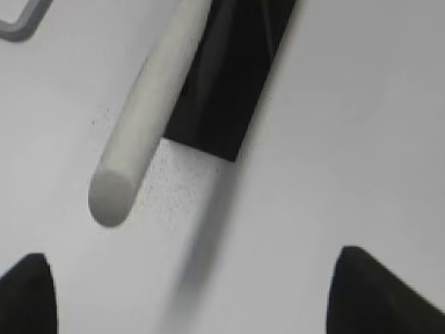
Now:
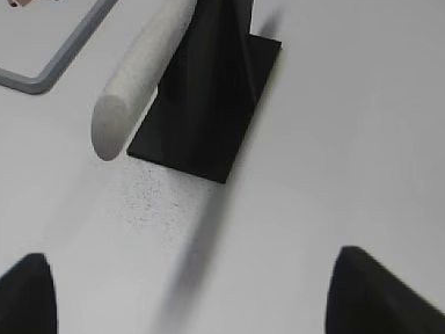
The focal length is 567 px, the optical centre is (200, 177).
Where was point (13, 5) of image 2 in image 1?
out of view
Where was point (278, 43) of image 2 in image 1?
out of view
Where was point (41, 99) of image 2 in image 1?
[23, 47]
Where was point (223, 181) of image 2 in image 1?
[232, 159]
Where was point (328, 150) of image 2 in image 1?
[349, 119]
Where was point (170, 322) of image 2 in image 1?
[177, 323]
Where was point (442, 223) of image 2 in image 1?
out of view
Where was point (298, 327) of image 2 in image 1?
[305, 328]
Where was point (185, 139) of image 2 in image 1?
[192, 122]
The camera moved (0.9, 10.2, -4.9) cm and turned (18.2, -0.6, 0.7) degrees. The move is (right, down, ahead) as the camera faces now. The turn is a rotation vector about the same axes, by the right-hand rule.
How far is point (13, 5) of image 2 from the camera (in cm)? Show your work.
Same point in image 1: out of view, so can't triangulate
Depth ≈ 51.4 cm
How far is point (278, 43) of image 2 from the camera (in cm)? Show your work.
Same point in image 1: out of view, so can't triangulate
Depth ≈ 48.8 cm
